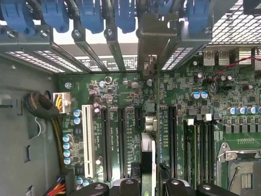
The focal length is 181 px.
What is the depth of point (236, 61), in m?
0.18
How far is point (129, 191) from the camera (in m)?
0.10
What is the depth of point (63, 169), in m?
0.22
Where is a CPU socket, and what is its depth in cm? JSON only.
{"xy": [244, 174], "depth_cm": 23.0}
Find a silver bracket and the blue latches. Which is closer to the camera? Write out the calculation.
Silver bracket: at (152, 41), depth ~ 12.2 cm
Blue latches: at (90, 13), depth ~ 9.8 cm
Compare the depths: 9.8 < 12.2
Closer to the camera: blue latches
